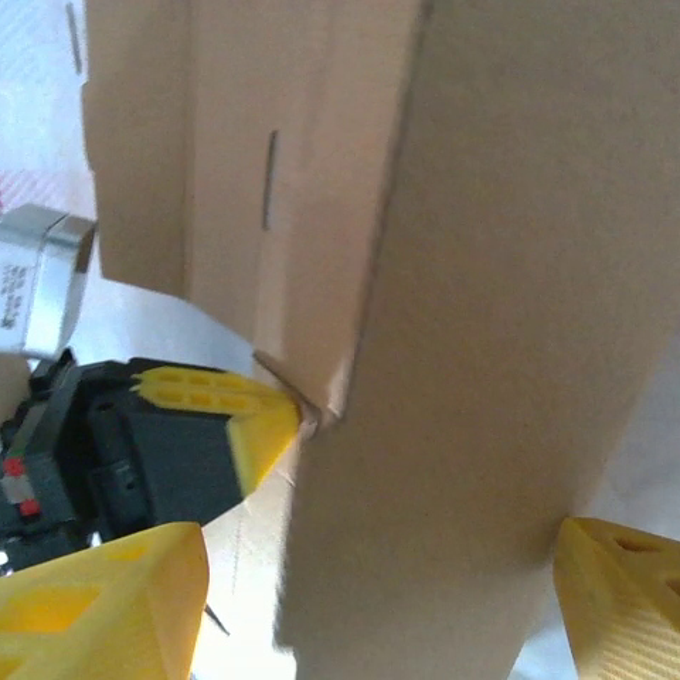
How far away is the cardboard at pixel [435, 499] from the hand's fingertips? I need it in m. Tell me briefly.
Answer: The cardboard at pixel [435, 499] sits 0.014 m from the gripper's fingertips.
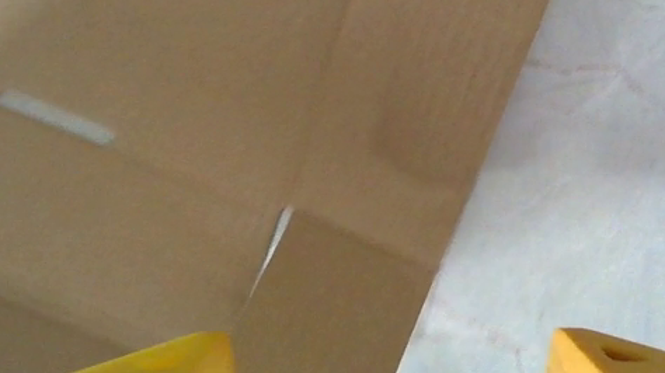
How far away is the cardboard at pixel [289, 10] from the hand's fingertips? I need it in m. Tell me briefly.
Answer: The cardboard at pixel [289, 10] sits 0.100 m from the gripper's fingertips.
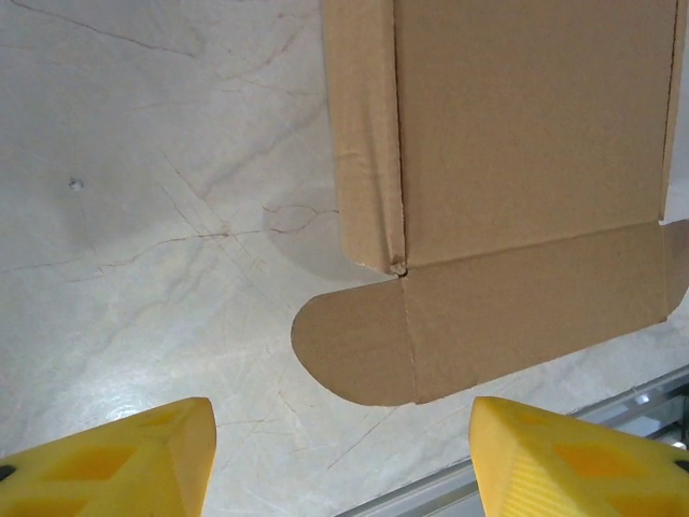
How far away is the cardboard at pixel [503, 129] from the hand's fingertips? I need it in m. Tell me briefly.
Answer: The cardboard at pixel [503, 129] sits 0.120 m from the gripper's fingertips.
